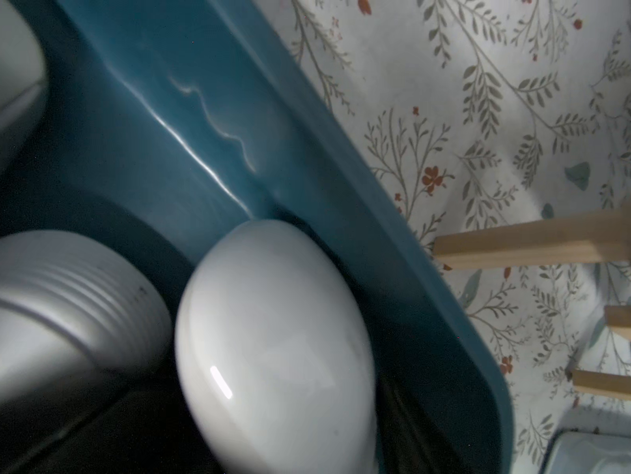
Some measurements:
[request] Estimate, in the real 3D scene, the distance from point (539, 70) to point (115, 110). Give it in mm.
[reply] 218
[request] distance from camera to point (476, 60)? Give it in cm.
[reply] 13.8
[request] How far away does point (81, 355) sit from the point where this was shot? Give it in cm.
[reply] 6.8
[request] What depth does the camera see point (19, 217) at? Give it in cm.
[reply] 8.1
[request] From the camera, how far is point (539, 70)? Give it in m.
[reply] 0.155
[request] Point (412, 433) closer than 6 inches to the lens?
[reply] Yes.
